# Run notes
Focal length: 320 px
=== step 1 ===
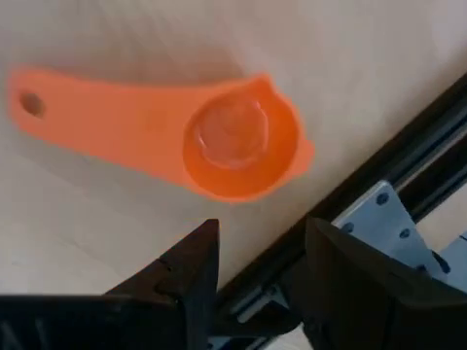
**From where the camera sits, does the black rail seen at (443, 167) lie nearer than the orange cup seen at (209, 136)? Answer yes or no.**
no

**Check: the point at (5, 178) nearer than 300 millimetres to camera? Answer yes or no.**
yes

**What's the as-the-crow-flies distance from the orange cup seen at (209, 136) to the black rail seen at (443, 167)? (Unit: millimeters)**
186

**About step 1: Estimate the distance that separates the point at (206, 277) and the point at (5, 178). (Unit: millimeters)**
123

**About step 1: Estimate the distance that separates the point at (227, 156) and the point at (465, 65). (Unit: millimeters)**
174

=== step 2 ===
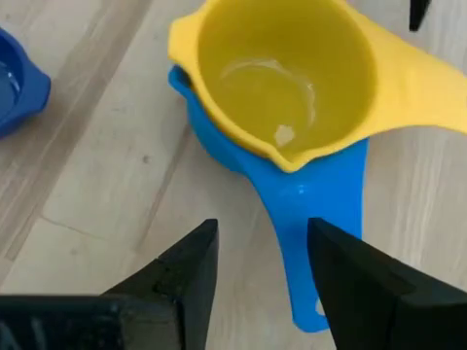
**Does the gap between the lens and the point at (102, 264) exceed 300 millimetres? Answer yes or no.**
no

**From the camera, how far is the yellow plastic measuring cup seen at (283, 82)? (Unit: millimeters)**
159

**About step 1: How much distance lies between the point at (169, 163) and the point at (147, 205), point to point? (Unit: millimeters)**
48

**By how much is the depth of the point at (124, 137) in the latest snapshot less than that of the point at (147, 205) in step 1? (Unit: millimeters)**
29

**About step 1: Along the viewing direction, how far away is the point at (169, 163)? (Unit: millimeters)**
143

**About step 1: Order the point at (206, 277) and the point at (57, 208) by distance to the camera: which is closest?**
point at (206, 277)

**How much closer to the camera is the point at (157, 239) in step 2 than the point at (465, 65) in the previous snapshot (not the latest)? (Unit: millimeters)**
66

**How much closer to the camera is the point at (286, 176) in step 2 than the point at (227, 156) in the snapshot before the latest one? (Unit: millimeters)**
63

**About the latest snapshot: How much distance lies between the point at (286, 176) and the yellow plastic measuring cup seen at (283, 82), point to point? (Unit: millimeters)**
68

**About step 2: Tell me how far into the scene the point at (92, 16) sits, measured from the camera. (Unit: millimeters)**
161

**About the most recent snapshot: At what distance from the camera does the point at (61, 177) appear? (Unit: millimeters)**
142

